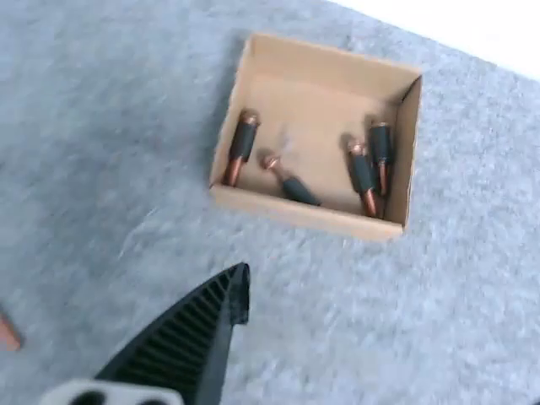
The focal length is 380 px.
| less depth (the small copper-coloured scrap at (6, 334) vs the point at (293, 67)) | The small copper-coloured scrap at (6, 334) |
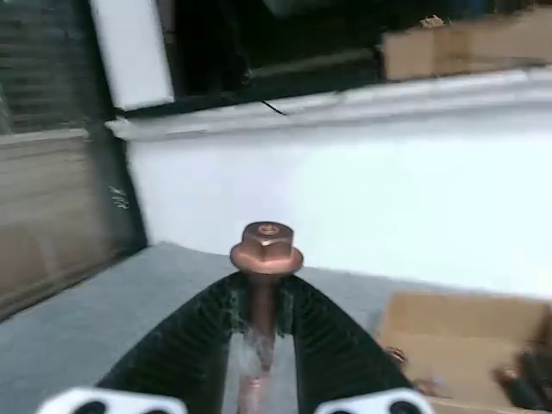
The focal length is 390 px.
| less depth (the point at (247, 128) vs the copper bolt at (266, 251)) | The copper bolt at (266, 251) |
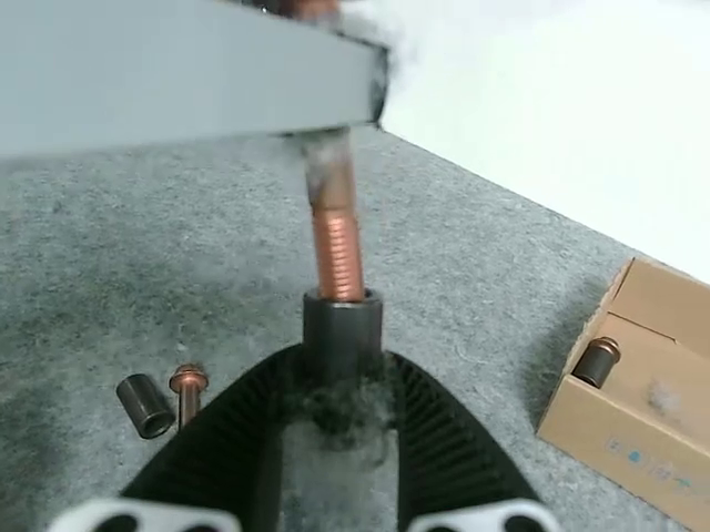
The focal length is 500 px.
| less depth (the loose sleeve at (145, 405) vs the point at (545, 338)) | The loose sleeve at (145, 405) |
